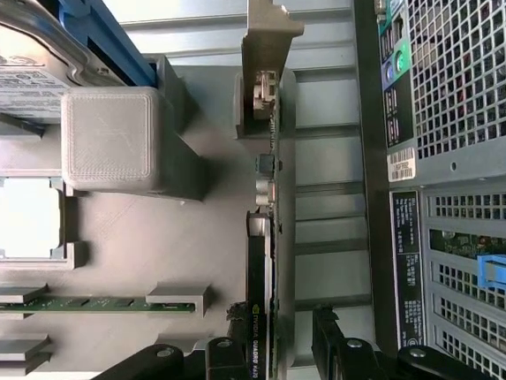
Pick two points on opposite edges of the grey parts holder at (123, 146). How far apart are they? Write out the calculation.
Real size ≈ 2.9 cm
Edge pixels: (132, 193), (135, 87)
Size in pixels = √((135 − 132)² + (193 − 87)²) = 106 px
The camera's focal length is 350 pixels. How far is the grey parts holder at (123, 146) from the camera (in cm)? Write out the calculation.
Depth = focal length × real size / size in pixels = 350 × 2.9 / 106 = 9.6 cm
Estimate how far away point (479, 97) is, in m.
0.133
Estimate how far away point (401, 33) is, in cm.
19.4
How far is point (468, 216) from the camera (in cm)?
17.7
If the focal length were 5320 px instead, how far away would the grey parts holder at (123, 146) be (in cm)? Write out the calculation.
Depth = focal length × real size / size in pixels = 5320 × 2.9 / 106 = 145.5 cm
